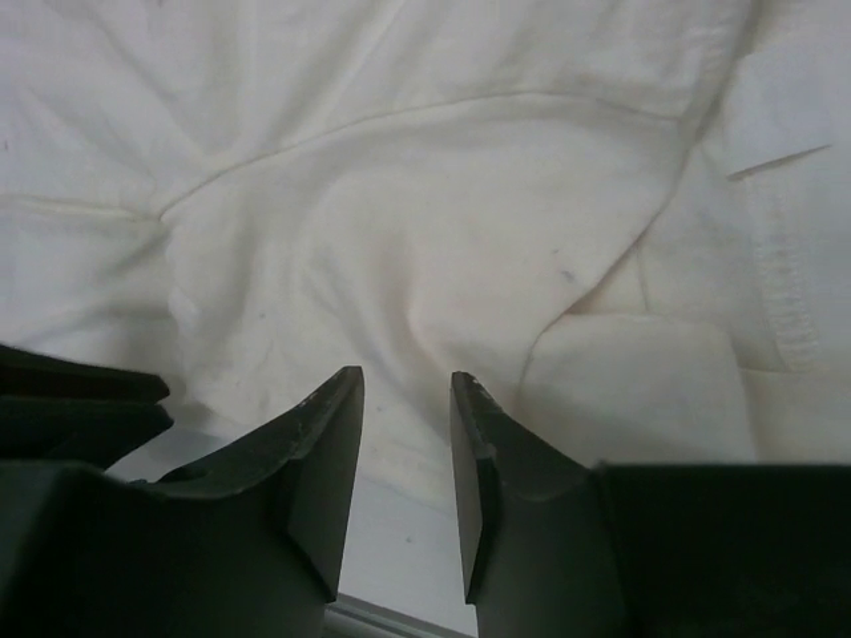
> Compared with the jaws, is the cloth at column 263, row 196 on the left or the right? Tell me briefly.
Easy: left.
> Quick check: fingertips to the cloth at column 263, row 196, along the approach axis, how far? Tell me briefly.
About 10.9 centimeters.
